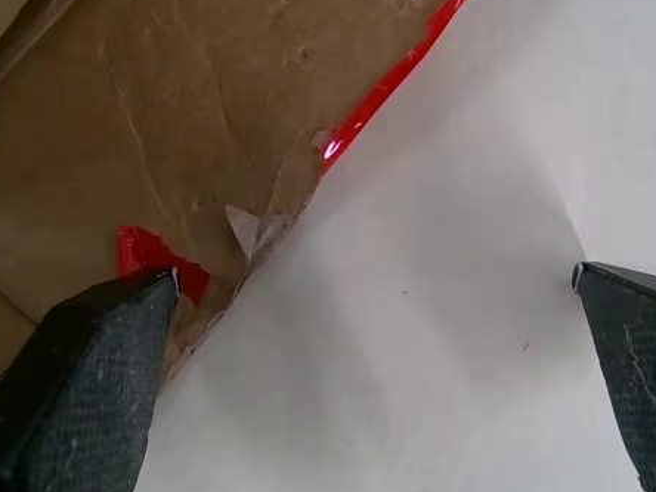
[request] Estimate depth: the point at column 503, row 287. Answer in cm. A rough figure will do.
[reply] It's about 11 cm away.
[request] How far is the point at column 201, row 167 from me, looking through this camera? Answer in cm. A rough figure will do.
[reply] Roughly 10 cm.
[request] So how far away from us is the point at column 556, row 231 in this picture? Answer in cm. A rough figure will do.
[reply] Its depth is about 11 cm.
